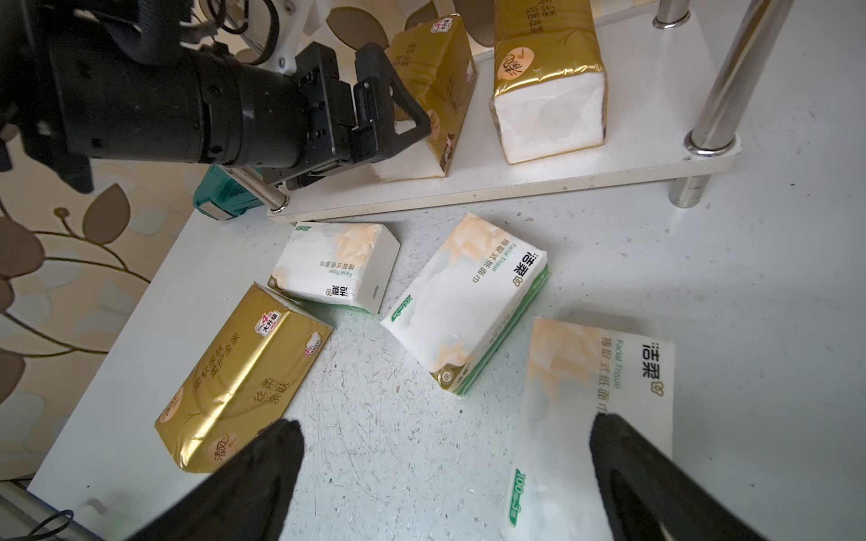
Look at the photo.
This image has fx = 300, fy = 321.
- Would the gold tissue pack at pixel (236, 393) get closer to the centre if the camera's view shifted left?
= yes
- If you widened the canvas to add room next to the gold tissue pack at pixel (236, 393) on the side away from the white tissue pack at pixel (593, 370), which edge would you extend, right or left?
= left
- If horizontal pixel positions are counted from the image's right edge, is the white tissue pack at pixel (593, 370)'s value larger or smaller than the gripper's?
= smaller
